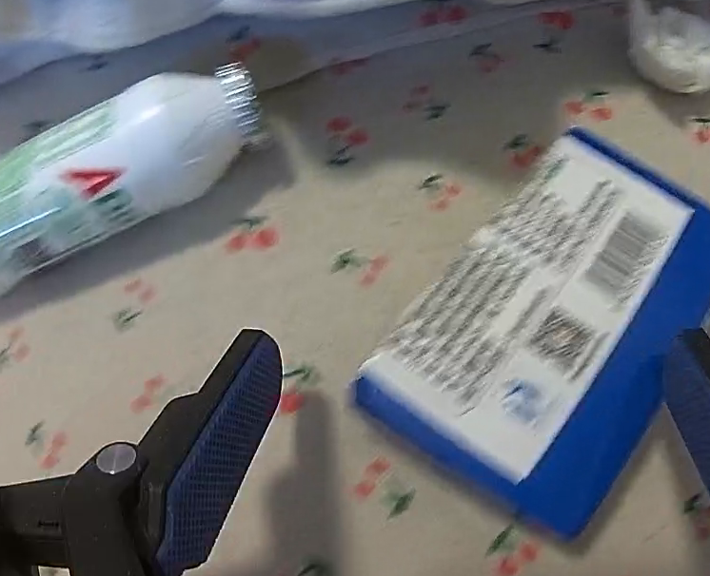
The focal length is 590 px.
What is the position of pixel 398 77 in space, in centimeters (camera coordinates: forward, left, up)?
(18.7, -1.3, 7.0)

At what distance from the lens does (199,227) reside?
17.1 cm

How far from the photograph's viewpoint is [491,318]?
0.410 feet

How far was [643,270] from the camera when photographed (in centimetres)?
12.4

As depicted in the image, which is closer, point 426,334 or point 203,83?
point 426,334

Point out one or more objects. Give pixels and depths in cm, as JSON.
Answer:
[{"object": "white bottle", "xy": [84, 180], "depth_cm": 14.6}, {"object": "blue box", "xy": [550, 321], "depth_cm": 12.3}]

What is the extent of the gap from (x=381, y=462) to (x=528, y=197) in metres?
0.074

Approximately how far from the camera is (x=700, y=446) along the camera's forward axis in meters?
0.089

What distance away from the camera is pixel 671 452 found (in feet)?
0.423

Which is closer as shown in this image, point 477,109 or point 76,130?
point 76,130

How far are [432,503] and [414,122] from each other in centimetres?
11.4

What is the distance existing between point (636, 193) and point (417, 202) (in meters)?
0.063

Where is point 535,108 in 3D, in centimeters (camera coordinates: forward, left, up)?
(17.6, -5.8, 5.8)

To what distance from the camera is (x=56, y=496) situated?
79mm

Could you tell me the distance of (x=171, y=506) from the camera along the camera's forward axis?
7.6 cm

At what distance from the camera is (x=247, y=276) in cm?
16.3

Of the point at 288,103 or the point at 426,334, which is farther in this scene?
the point at 288,103

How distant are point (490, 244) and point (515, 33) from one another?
0.102m
